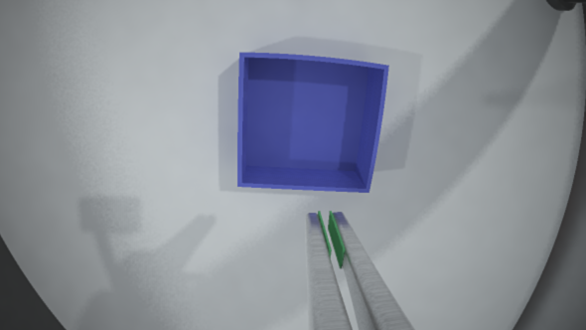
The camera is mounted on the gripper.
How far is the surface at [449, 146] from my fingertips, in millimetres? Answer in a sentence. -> Measured from the fingertips, the surface at [449, 146] is 240 millimeters away.
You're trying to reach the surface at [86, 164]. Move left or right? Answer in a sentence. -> Relative to my fingers, the surface at [86, 164] is on my left.
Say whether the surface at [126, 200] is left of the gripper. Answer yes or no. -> Yes.
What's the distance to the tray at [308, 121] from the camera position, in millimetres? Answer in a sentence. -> The distance from the camera to the tray is 269 millimeters.
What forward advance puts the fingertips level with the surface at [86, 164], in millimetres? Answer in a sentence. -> Moving straight along its axis, the tool tip reaches the level of the surface at [86, 164] after 168 millimeters.
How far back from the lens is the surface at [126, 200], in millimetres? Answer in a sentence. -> From where the picture was taken, the surface at [126, 200] is about 313 millimeters away.
